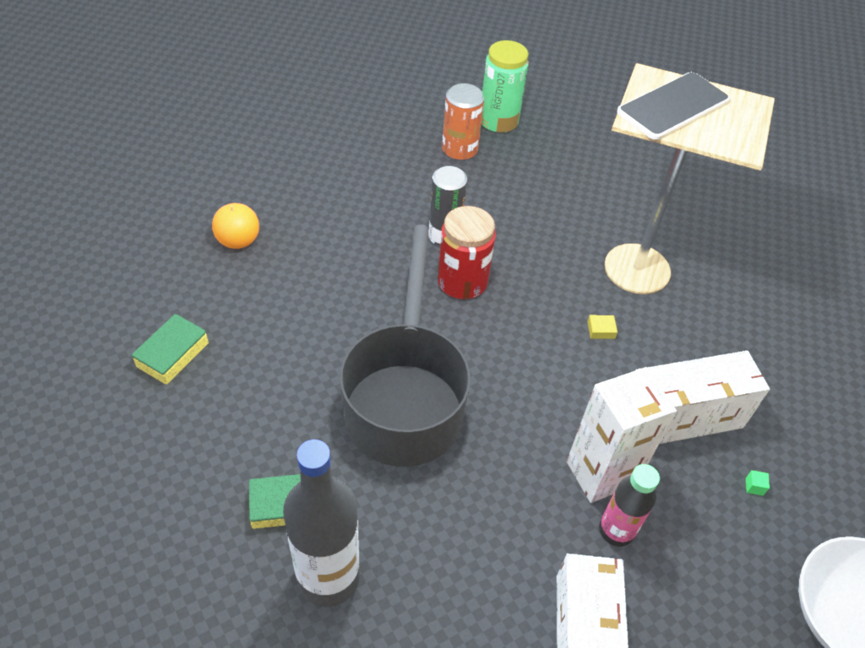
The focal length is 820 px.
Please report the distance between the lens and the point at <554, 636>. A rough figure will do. 0.97 m
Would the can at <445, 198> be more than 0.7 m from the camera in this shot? yep
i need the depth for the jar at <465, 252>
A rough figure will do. 1.19 m
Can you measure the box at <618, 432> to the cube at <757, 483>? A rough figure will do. 0.27 m
